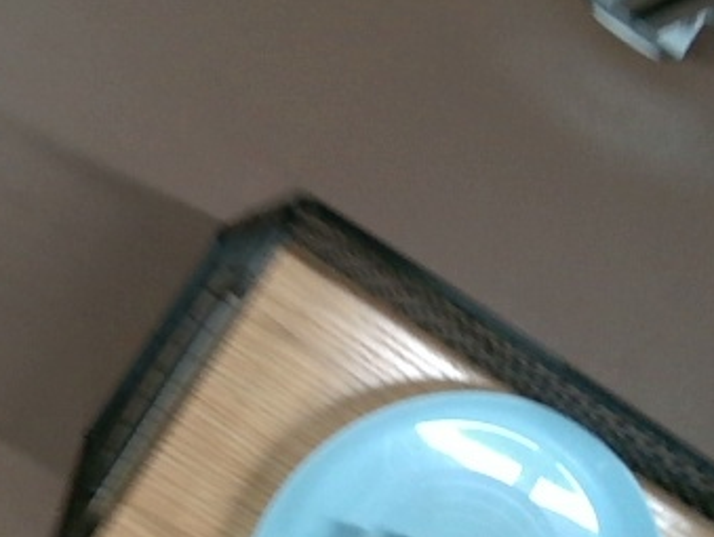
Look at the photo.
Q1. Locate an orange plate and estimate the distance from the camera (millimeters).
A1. This photo doesn't show any orange plate.

Q2. Point to a plate, then give the depth in millimeters.
A2. (527, 516), 356 millimetres

